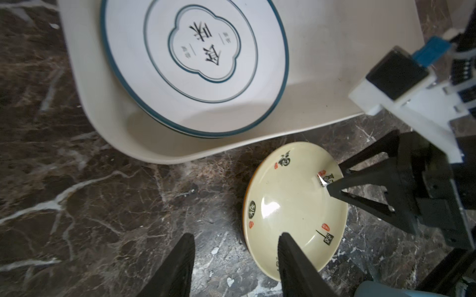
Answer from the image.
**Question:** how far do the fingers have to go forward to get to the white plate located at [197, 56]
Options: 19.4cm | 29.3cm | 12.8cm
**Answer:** 12.8cm

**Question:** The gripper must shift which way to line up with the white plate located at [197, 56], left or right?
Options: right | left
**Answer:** left

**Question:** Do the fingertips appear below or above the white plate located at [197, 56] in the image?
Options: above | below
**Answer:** below

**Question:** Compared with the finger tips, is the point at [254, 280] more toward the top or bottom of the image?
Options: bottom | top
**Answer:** bottom

